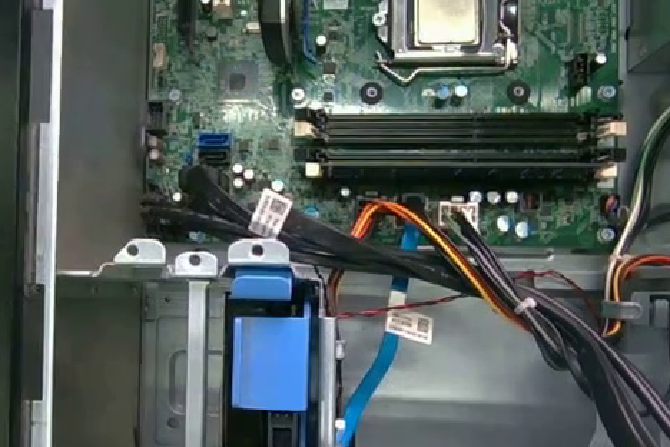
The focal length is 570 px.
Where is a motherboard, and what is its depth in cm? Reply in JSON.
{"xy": [420, 68], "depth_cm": 29.9}
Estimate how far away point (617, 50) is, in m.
0.291
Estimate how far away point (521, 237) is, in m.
0.287
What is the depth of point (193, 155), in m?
0.308
